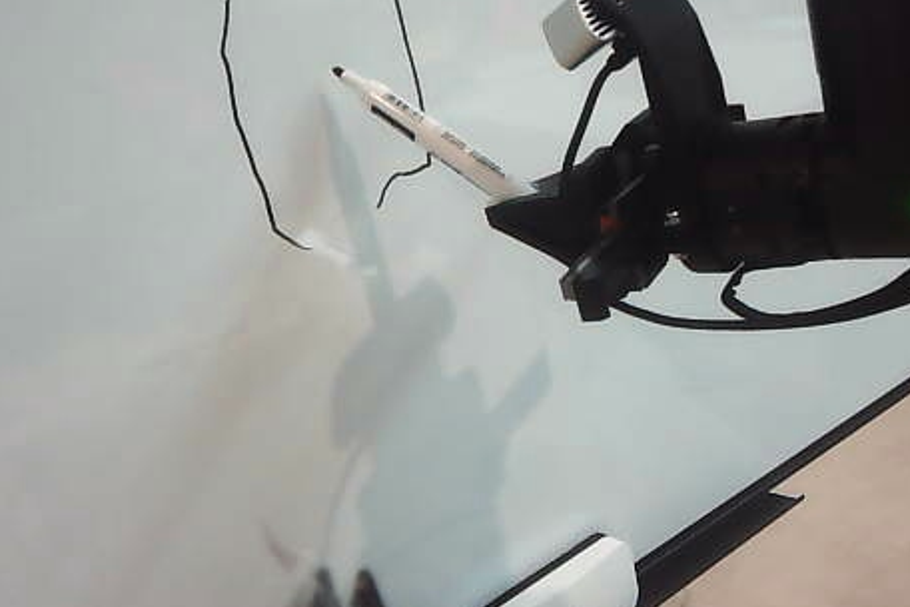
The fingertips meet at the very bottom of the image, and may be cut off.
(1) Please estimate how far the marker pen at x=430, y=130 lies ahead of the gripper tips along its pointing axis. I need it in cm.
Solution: 34.7 centimetres
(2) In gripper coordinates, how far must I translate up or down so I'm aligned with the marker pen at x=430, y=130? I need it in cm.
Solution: down 8.8 centimetres
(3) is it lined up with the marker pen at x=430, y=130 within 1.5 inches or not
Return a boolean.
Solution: false
